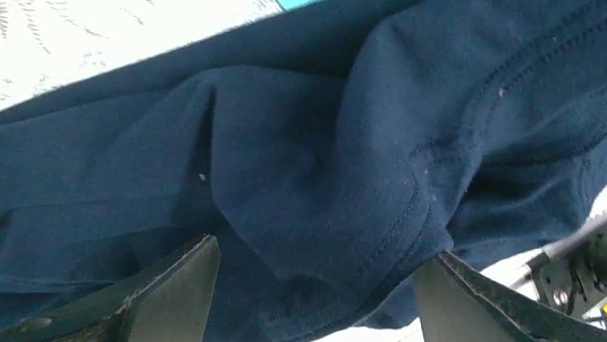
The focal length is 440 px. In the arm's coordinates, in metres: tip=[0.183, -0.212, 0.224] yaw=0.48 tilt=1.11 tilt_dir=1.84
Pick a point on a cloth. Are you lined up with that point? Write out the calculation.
Cloth: pixel (452, 105)
Spot straight below the gripper: (207, 264)
Gap right in the picture: about 0.035 m
Gap up in the picture: about 0.044 m
Picture right, in the arm's axes = (cos(yaw), sin(yaw)) = (cos(0.48), sin(0.48)) = (0.887, 0.462)
Picture up, in the arm's axes = (-sin(yaw), cos(yaw)) = (-0.462, 0.887)
Move = gap right * picture right + gap up * picture up = 0.035 * (0.887, 0.462) + 0.044 * (-0.462, 0.887) = (0.011, 0.055) m
Target = tip + move = (0.183, -0.212) + (0.011, 0.055) = (0.194, -0.157) m
Distance to move = sqrt(0.011^2 + 0.055^2) = 0.056 m
Lined up (within 0.02 m)? 0.056 >= 0.02, so no
